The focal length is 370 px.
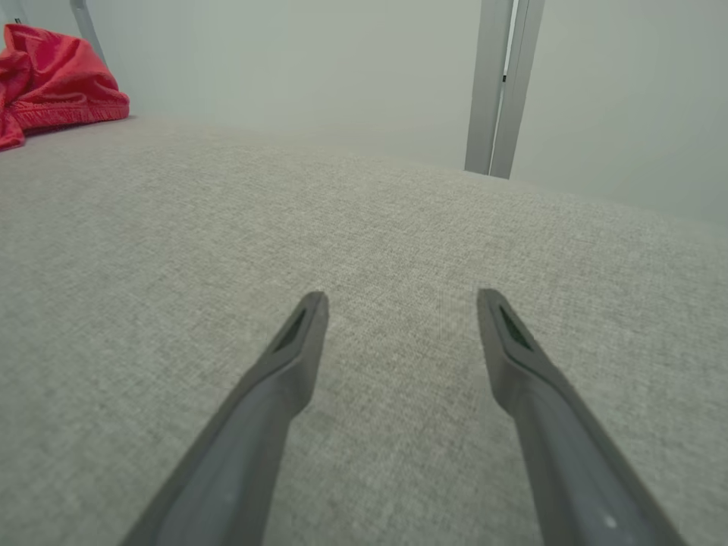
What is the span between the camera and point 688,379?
0.335 feet

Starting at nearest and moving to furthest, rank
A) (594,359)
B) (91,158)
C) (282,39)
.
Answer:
(594,359)
(91,158)
(282,39)

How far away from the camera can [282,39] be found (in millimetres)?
649

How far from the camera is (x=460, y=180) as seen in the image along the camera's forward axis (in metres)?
0.22

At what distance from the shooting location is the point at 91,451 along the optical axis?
0.10m

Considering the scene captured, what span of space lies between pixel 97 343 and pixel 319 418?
8.1cm

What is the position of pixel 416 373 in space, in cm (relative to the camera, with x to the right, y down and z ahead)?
(1.5, 2.9, 10.9)

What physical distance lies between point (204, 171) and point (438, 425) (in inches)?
8.49

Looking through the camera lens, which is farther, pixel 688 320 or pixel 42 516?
pixel 688 320

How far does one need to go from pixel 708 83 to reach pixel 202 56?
0.86m

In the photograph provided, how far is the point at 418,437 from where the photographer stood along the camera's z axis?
3.67 inches

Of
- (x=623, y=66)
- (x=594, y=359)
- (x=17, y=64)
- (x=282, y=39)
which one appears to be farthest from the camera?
(x=282, y=39)

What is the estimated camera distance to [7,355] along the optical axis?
0.409ft

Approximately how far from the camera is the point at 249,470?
62 millimetres

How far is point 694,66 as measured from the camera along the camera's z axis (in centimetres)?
36.3

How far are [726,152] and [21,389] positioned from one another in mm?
604

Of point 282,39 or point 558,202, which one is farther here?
point 282,39

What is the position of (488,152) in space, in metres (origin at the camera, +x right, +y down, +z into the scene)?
(0.186, -0.180, 0.545)

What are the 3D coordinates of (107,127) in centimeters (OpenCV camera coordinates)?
(-23.5, -13.4, 35.0)

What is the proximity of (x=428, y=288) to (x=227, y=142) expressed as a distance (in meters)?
0.22

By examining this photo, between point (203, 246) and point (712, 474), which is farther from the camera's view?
point (203, 246)

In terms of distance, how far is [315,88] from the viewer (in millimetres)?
664

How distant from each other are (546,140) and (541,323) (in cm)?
45.9
